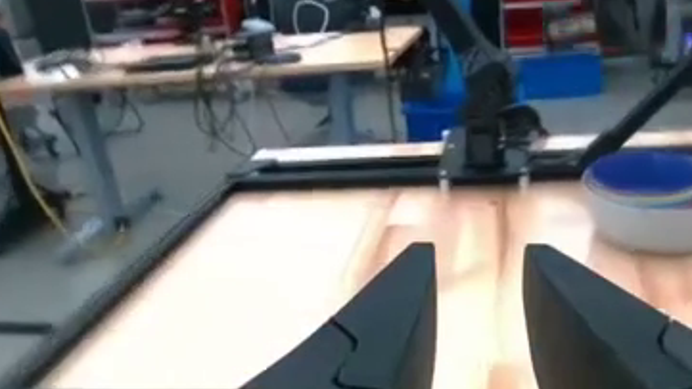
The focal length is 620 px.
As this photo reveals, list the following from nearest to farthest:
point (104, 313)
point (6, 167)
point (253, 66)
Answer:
1. point (104, 313)
2. point (253, 66)
3. point (6, 167)

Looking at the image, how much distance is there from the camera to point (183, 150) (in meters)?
4.322

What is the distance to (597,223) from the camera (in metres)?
0.661

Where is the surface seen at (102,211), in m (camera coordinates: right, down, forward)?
(-1.281, 0.088, 3.504)

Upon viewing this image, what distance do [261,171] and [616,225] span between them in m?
0.564

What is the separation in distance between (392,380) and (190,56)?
8.947 feet

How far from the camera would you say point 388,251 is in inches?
28.57

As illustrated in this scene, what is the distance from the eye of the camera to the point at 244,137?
3.714 m

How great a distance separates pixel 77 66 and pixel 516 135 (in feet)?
8.464

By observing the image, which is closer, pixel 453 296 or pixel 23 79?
pixel 453 296

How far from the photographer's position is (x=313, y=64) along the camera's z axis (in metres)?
2.340

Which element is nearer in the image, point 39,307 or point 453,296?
point 453,296

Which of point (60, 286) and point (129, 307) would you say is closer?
point (129, 307)

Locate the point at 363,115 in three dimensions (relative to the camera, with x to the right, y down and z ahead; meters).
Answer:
(0.097, -0.397, 3.140)

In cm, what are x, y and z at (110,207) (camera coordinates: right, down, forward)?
(-123.8, 6.7, 349.5)

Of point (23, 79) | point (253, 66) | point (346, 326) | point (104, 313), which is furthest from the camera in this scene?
point (23, 79)

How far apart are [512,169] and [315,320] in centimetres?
37.6

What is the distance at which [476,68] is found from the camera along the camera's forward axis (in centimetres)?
79.4

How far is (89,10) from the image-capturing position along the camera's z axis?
553.0 centimetres

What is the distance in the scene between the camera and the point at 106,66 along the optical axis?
112.32 inches

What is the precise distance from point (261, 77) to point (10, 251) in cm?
193.6

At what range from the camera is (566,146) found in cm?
88.9

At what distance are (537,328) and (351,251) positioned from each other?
65.1 centimetres
